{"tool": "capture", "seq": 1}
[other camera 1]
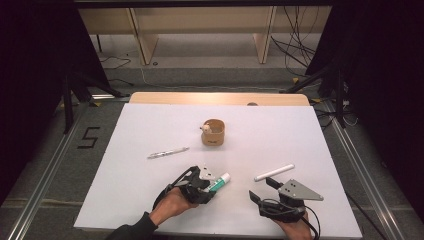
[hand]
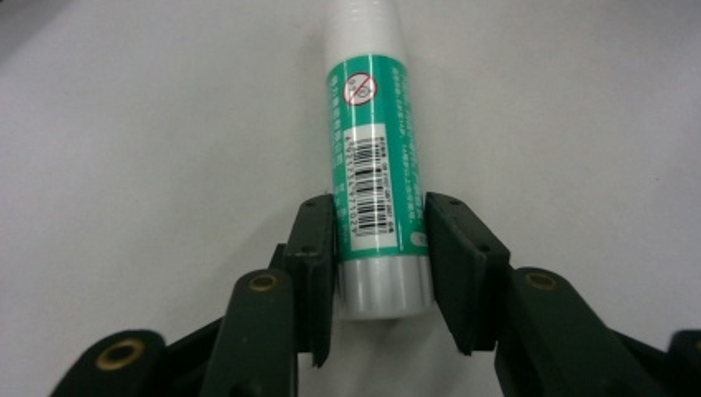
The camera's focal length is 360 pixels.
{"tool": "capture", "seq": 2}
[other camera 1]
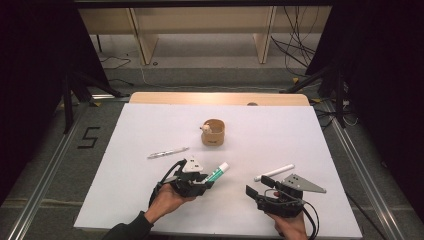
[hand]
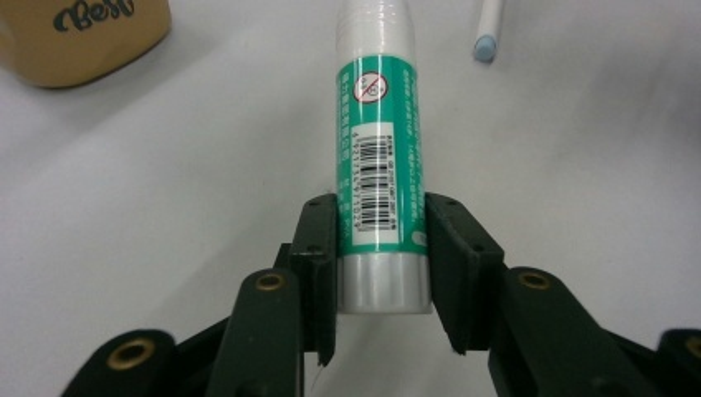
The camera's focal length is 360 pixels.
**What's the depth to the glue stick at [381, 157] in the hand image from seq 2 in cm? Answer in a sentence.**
I'd estimate 8.0 cm.

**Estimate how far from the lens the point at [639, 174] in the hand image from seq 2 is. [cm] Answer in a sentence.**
That's 17.9 cm.

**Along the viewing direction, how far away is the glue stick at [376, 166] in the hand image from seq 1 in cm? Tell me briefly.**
Somewhere near 9.2 cm.

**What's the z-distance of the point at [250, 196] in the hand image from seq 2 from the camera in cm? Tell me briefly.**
15.2 cm, roughly.

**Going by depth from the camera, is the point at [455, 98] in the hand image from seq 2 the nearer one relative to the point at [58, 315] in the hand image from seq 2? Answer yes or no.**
No.

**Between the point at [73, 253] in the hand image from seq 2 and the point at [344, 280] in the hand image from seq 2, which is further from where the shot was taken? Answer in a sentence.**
The farther one is the point at [73, 253] in the hand image from seq 2.

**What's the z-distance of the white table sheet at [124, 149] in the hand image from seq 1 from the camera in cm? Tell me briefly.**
About 12.1 cm from the camera.

